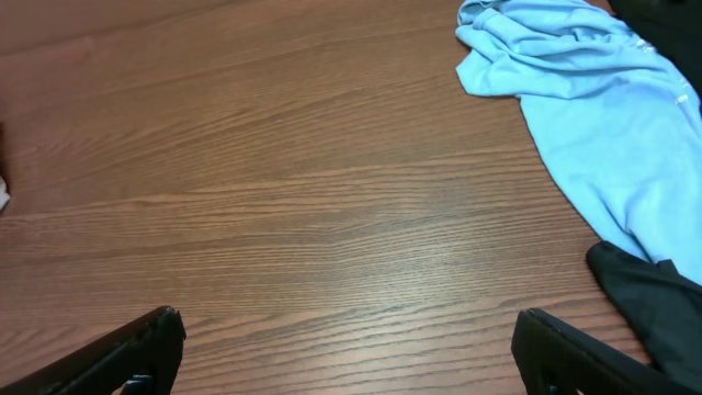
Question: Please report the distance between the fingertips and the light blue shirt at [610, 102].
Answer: roughly 42.1 centimeters

